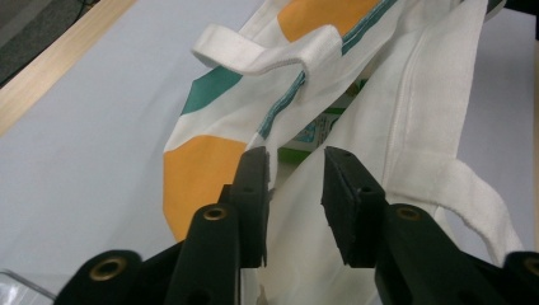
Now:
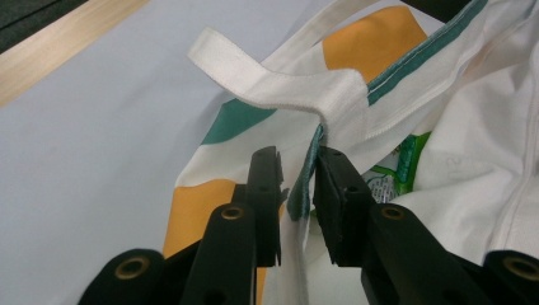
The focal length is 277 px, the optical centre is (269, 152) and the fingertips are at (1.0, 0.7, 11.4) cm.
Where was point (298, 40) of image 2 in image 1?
[260, 16]
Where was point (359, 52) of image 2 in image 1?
[311, 19]
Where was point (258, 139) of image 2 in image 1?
[228, 103]
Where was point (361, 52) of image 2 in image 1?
[313, 19]
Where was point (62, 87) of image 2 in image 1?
[61, 98]
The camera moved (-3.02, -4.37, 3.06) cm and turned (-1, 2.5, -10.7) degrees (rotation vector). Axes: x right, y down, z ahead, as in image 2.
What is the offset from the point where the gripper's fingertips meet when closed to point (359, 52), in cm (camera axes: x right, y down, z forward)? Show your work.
Match in image 1: (311, 19)
Lens distortion: small
Without the rotation = (311, 19) rotated by (1, -2.5, 10.7) degrees = (323, 23)
Shift in x = 323 - 359 = -36 px
Pixels from centre = 323 - 269 = 54 px
Depth = (focal length * move right - pixels from centre * move ahead) / shift = (277 * (-3.02) - 54 * 3.06) / (-36) = (-836.54 - 165.24) / (-36) = -1001.78 / (-36) = 27.8 cm
Right of the camera = (x - centre x) * depth / focal length = (359 - 269) * 27.8 / 277 = 9.0 cm
Down from the camera = (y - centre y) * depth / focal length = (52 - 152) * 27.8 / 277 = -10.0 cm
Offset = (right, down, depth) - fingertips = (9.0, -10.0, 27.8) - (1.0, 0.7, 11.4) = (8.0, -10.7, 16.4) cm
If I closed now, would that point be between the fingertips? no
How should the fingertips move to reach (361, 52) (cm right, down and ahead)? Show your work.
Match in image 1: (313, 19)
Lens distortion: small
Without the rotation = (313, 19) rotated by (1, -2.5, 10.7) degrees = (325, 24)
Shift in x = 325 - 361 = -36 px
Pixels from centre = 325 - 269 = 56 px
Depth = (focal length * move right - pixels from centre * move ahead) / shift = (277 * (-3.02) - 56 * 3.06) / (-36) = (-836.54 - 171.36) / (-36) = -1007.9 / (-36) = 28.0 cm
Right of the camera = (x - centre x) * depth / focal length = (361 - 269) * 28.0 / 277 = 9.3 cm
Down from the camera = (y - centre y) * depth / focal length = (52 - 152) * 28.0 / 277 = -10.1 cm
Offset = (right, down, depth) - fingertips = (9.3, -10.1, 28.0) - (1.0, 0.7, 11.4) = (8.3, -10.8, 16.6) cm
If I closed now, would that point be between the fingertips? no
